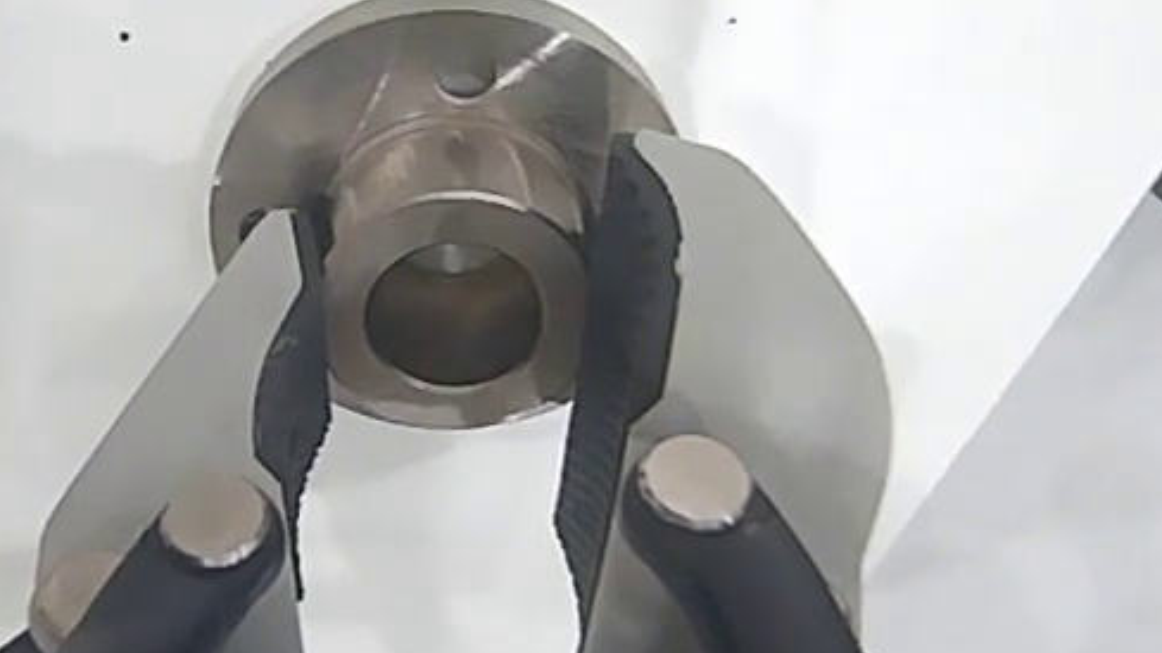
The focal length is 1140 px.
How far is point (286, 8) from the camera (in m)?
0.123
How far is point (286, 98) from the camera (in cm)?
12.5
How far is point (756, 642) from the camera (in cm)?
7.4
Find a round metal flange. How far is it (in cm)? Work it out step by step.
Location: (450, 129)
Opposite edges: (233, 124), (578, 254)
Size in the image = √((578 - 233)² + (254 - 124)²) = 369 px
True size ≈ 4.1 cm
Distance = focal length · true size / size in the image = 1140 · 4.1 / 369 = 12.7 cm
